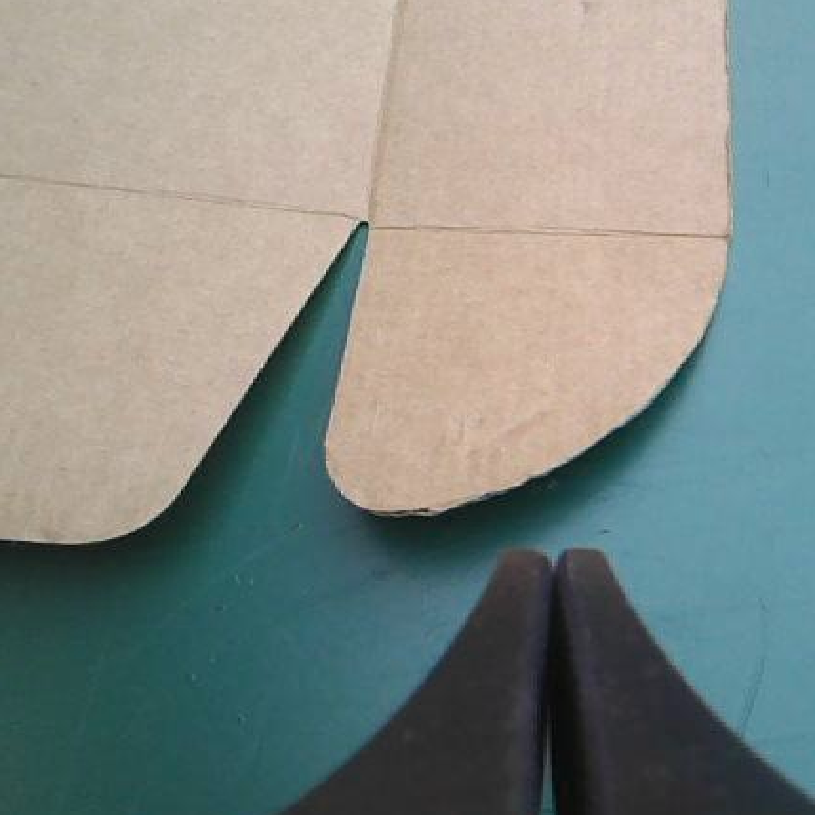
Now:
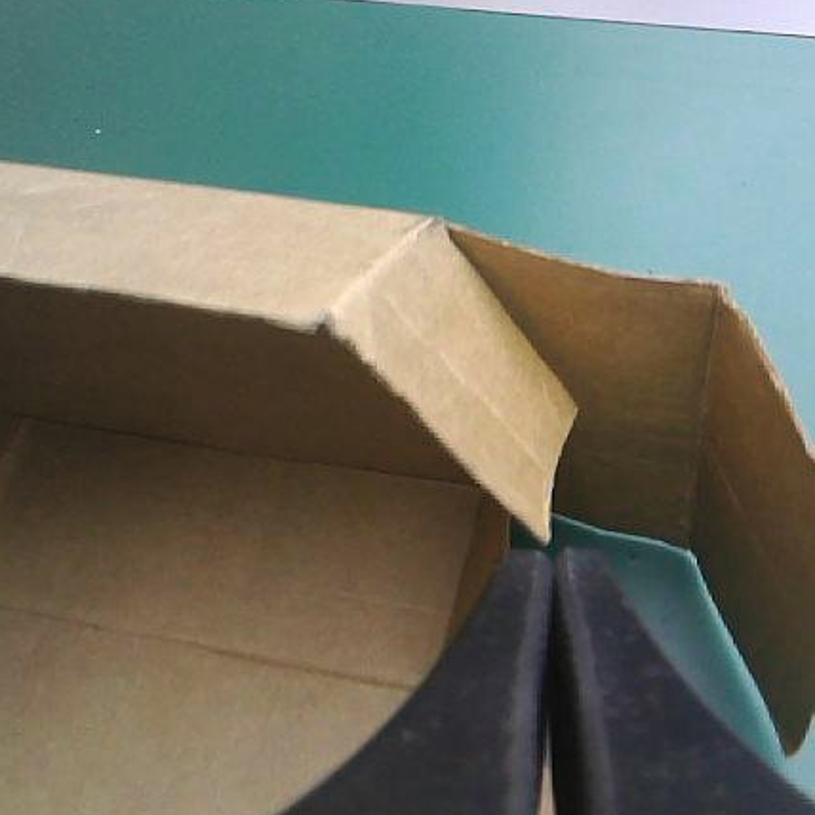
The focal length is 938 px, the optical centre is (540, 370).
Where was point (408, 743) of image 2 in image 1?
on the gripper
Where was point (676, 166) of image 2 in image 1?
out of view
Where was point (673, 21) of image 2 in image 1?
out of view
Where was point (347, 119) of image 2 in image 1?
out of view
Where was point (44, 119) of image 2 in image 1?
out of view
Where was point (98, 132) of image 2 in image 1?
out of view
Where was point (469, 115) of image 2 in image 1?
out of view
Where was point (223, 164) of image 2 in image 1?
out of view
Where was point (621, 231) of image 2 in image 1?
out of view
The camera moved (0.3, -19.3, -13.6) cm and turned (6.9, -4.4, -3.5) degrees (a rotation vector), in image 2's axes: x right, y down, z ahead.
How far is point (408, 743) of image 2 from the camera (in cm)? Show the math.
Same point in image 1: it moves with the camera, so can't triangulate
Depth by eye ≈ 7.6 cm
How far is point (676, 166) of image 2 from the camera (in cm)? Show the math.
Same point in image 1: out of view, so can't triangulate
Depth by eye ≈ 58.7 cm
